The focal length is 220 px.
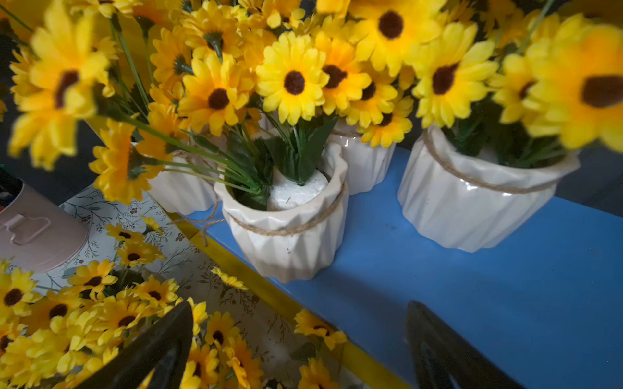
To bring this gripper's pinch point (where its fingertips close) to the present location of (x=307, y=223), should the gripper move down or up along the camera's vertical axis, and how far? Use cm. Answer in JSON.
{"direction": "up", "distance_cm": 3.2}

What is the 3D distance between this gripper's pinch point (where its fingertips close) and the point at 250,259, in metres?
0.07

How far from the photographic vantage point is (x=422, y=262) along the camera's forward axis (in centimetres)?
17.8

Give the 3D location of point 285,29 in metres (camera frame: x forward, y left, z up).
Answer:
(0.129, 0.010, 0.089)

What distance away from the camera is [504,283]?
0.539 feet

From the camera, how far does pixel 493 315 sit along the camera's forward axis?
0.15 m

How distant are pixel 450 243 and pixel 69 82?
0.769ft

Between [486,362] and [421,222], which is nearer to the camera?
[486,362]

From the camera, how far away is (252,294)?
306 mm

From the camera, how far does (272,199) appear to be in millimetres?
148

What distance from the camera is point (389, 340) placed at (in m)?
0.15

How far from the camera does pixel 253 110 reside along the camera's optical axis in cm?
12.9

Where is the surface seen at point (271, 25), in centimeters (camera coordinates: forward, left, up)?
(12.4, 1.7, 8.7)

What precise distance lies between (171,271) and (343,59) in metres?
0.36

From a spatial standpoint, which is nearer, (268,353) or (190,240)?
(268,353)

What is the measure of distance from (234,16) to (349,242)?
180 mm

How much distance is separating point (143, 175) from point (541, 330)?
26.2 centimetres

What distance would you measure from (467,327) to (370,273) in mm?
68

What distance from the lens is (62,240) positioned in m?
0.35

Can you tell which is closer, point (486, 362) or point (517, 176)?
point (486, 362)

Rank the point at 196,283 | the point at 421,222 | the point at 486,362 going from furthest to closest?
the point at 196,283, the point at 421,222, the point at 486,362

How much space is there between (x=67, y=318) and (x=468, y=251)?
1.017 feet

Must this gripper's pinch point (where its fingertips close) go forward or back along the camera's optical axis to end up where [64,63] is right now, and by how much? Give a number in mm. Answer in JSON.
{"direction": "back", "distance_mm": 26}

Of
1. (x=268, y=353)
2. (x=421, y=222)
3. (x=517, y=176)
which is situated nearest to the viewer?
(x=517, y=176)

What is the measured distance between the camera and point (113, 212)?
0.41 m

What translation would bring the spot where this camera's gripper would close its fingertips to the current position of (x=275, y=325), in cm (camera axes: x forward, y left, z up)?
(18.8, 3.5, -11.3)

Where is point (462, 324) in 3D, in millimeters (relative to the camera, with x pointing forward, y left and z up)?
(150, -110, -85)
